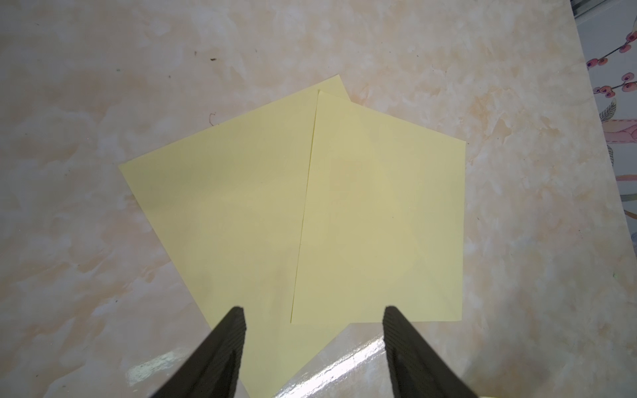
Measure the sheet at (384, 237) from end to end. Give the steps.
Actual size: about 19.6 cm
Edge pixels: (376, 321), (397, 119)
Size in pixels = sqrt((397 - 376)^2 + (321 - 119)^2) = 203 px
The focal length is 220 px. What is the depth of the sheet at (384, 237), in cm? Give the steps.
Depth = focal length * actual size / size in pixels = 220 * 19.6 / 203 = 21.2 cm
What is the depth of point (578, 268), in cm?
33.9
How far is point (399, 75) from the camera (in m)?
0.251
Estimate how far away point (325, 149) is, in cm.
21.0
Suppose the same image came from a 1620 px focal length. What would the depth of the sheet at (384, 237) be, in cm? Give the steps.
Depth = focal length * actual size / size in pixels = 1620 * 19.6 / 203 = 156.4 cm
